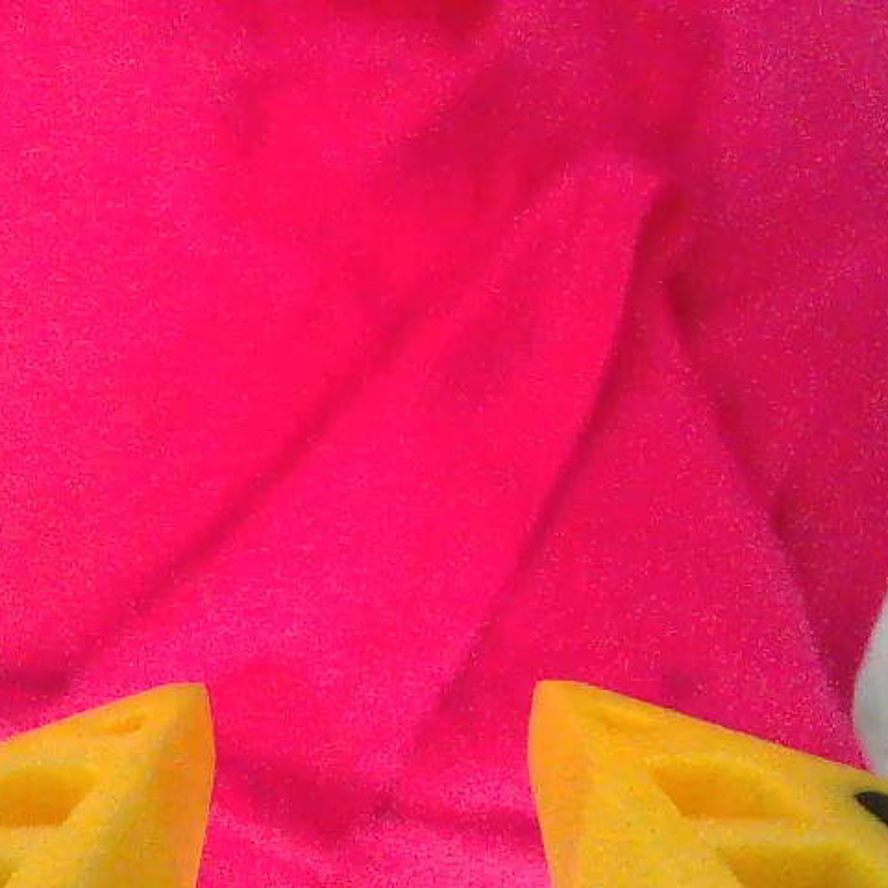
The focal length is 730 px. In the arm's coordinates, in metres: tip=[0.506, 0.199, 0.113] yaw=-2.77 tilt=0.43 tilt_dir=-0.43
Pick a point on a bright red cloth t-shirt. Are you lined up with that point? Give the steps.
Bright red cloth t-shirt: at (369, 369)
Spot straight below the gripper: (478, 534)
Gap right in the image ≈ -0.028 m
Gap up in the image ≈ 0.040 m
Image right, in the arm's axes = (cos(yaw), sin(yaw)) = (cos(-2.77), sin(-2.77)) = (-0.932, -0.363)
Image up, in the arm's axes = (-sin(yaw), cos(yaw)) = (0.363, -0.932)
Move = gap right × image right + gap up × image up = -0.028 × (-0.932, -0.363) + 0.040 × (0.363, -0.932) = (0.041, -0.027) m
Target = tip + move = (0.506, 0.199) + (0.041, -0.027) = (0.547, 0.172) m
Distance to move = √(0.041² + (-0.027)²) = 0.049 m
Lined up (within 0.02 m)? 0.049 ≥ 0.02, so no
